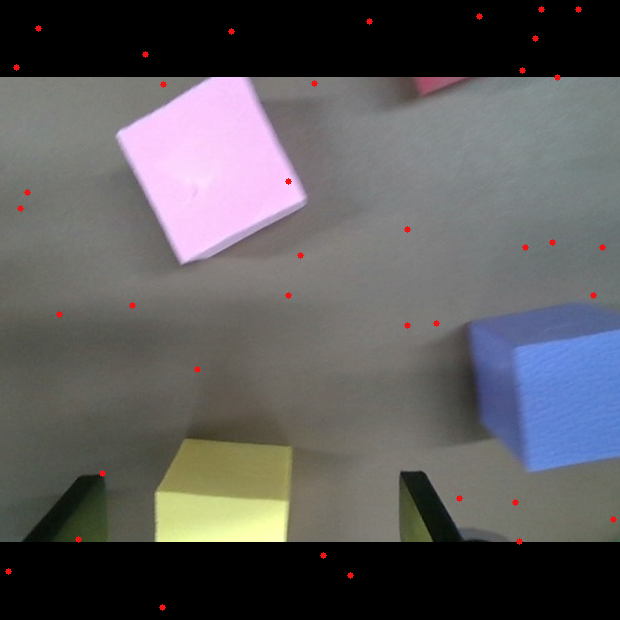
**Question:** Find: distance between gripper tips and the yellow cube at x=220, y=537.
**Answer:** 8.5 centimeters

